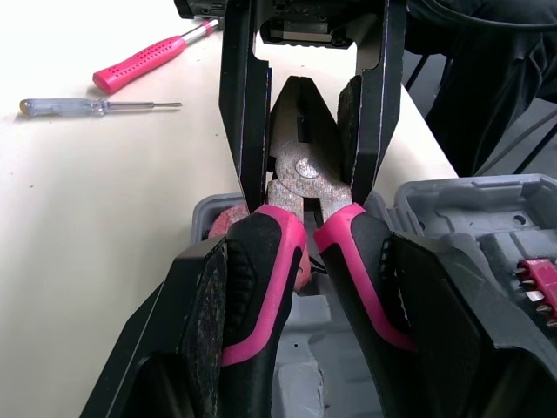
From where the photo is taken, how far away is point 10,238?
0.704ft

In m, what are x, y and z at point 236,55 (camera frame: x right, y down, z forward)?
(-0.014, -0.047, 0.105)

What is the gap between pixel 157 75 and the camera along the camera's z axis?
0.326m

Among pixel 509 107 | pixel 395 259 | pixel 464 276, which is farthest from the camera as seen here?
pixel 509 107

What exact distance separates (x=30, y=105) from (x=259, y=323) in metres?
0.310

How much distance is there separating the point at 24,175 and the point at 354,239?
0.858ft

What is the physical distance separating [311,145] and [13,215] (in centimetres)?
22.1

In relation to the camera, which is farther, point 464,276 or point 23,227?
point 23,227

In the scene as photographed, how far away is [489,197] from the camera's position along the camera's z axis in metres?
0.225

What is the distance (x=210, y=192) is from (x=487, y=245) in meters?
0.179

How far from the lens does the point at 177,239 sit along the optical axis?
0.699 ft

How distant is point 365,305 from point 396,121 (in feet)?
0.193

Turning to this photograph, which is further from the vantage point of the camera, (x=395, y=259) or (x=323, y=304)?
(x=323, y=304)

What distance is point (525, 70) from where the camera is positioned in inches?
26.43

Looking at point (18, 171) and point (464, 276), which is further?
point (18, 171)

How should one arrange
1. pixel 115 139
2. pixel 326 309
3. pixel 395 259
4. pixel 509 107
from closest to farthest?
pixel 395 259
pixel 326 309
pixel 115 139
pixel 509 107

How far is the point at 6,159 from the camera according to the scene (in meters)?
0.256

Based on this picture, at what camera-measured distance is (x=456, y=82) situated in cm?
73.5

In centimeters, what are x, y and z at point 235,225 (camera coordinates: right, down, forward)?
(-1.2, 0.5, 9.3)

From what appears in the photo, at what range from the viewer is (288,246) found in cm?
8.7

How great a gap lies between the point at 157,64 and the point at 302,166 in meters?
0.287

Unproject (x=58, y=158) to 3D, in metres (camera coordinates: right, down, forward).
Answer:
(-0.169, -0.037, 0.257)

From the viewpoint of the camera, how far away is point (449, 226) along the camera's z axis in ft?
0.704
